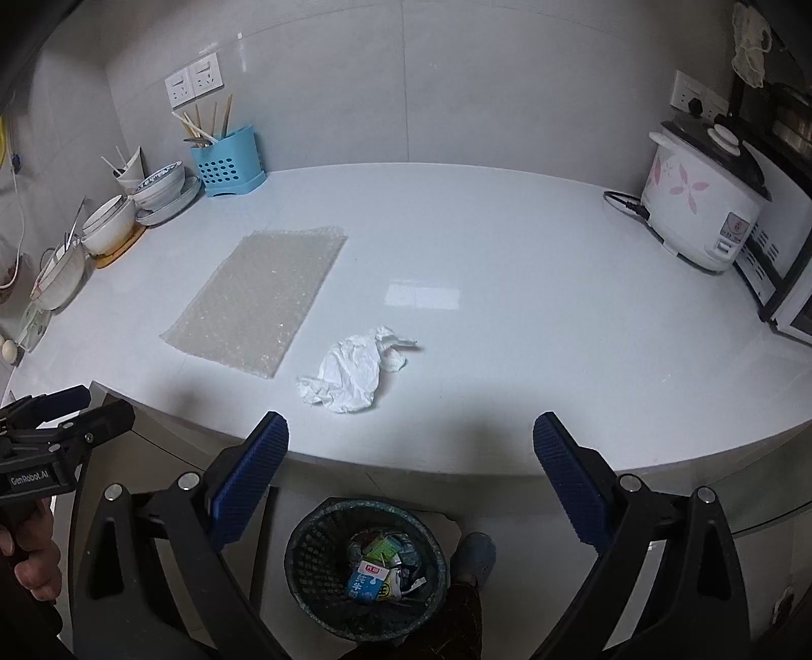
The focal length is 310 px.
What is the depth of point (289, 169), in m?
0.574
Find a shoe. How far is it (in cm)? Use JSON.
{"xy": [475, 555], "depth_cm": 75.4}
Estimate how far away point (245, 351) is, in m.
0.287
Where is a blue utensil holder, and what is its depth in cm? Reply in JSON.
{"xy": [229, 168], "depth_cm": 48.2}
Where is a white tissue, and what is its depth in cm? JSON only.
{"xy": [345, 386], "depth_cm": 24.7}
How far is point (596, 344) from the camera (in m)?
0.283
